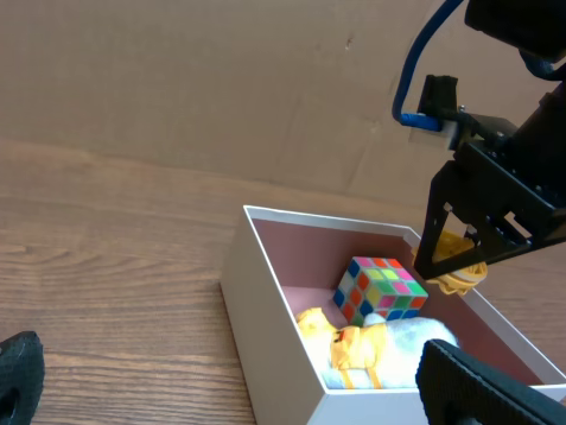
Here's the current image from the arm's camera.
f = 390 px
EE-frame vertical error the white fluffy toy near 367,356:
down 141 mm
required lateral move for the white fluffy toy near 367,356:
right
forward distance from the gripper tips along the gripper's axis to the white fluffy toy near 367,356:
133 mm
